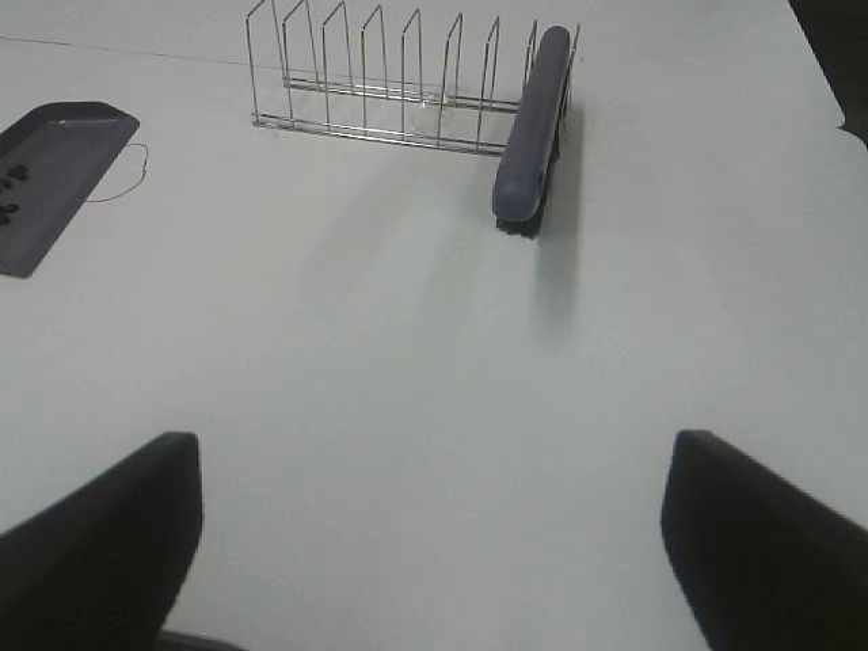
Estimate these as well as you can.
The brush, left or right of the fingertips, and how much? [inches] 3 inches to the right.
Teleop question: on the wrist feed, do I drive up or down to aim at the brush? Up.
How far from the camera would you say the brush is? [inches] 18 inches.
